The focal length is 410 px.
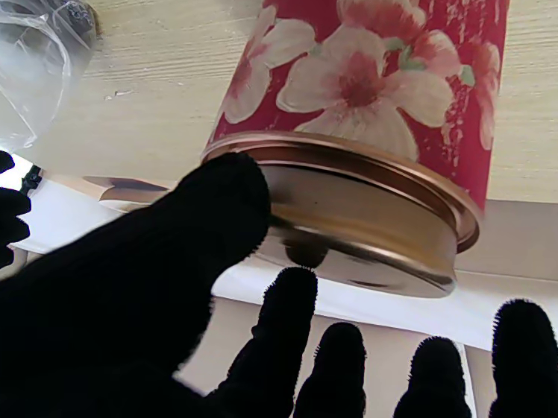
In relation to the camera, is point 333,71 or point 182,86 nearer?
point 333,71

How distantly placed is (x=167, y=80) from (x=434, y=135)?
0.349m

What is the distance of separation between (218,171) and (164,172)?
58.7 cm

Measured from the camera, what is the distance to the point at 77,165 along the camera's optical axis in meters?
0.747

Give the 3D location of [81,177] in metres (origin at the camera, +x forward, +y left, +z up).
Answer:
(0.813, 0.396, 0.063)

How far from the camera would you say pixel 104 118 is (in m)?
0.529

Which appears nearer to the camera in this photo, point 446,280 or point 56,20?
point 446,280

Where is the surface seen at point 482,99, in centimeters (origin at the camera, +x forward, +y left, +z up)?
(12.8, -6.3, 3.4)

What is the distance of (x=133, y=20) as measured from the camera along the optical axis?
34.0 centimetres

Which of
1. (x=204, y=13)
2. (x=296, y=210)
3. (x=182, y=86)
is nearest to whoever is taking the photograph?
(x=296, y=210)

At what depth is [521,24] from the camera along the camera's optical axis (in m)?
0.249

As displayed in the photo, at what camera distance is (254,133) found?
119 mm

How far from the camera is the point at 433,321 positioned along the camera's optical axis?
48.2 centimetres

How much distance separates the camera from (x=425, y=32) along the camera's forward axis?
12.3cm

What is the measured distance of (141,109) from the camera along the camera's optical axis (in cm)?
47.9

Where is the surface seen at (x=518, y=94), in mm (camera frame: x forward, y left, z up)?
(299, -174, 83)

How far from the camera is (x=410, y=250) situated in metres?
0.107

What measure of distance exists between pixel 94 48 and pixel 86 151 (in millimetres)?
332

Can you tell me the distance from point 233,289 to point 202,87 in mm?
353

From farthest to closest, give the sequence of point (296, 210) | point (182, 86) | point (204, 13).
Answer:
point (182, 86) → point (204, 13) → point (296, 210)

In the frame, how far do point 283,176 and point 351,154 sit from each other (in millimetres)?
19

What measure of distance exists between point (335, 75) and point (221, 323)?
1.917ft

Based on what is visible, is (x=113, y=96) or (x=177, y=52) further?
(x=113, y=96)
